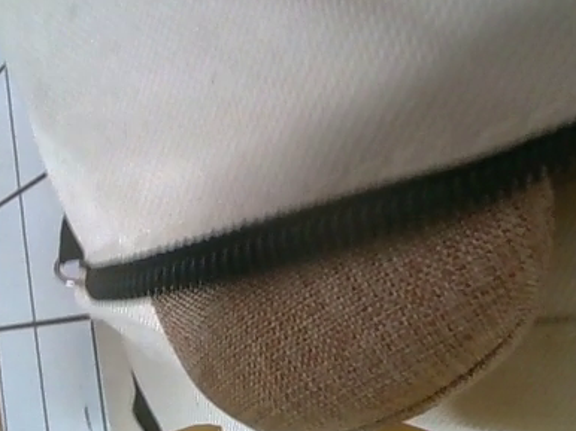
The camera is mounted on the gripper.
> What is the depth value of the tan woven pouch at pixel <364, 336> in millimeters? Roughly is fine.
Around 71 millimeters.
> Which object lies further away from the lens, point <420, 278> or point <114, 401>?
Point <114, 401> is deeper.
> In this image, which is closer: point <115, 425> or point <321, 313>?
That would be point <321, 313>.
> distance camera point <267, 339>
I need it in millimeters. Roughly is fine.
75 millimeters.
